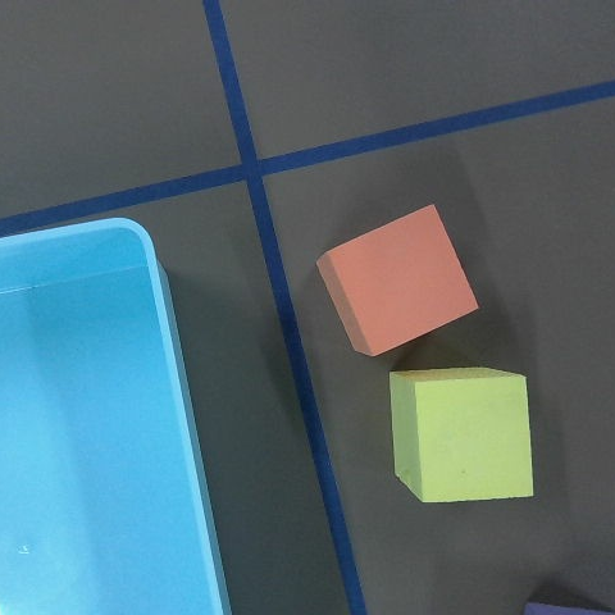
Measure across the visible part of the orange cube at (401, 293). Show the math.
Actual span ≈ 6.2 cm
Endpoints: (373, 229), (420, 335)
Span in pixels = √((420 − 373)² + (335 − 229)²) = 116 px
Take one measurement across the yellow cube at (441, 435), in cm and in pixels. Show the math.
Actual span ≈ 7.9 cm
Endpoints: (393, 438), (530, 431)
Span in pixels = √((530 − 393)² + (438 − 431)²) = 137 px
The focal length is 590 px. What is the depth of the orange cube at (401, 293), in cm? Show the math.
Depth = focal length × actual span ÷ span in pixels = 590 × 6.2 ÷ 116 = 31.5 cm
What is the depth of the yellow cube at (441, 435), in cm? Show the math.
Depth = focal length × actual span ÷ span in pixels = 590 × 7.9 ÷ 137 = 34.0 cm
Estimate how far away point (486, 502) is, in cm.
37.5
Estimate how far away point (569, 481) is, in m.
0.38
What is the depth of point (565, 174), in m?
0.38
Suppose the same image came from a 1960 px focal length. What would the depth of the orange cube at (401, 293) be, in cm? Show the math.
Depth = focal length × actual span ÷ span in pixels = 1960 × 6.2 ÷ 116 = 104.8 cm
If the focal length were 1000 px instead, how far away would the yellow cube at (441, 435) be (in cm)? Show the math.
Depth = focal length × actual span ÷ span in pixels = 1000 × 7.9 ÷ 137 = 57.7 cm
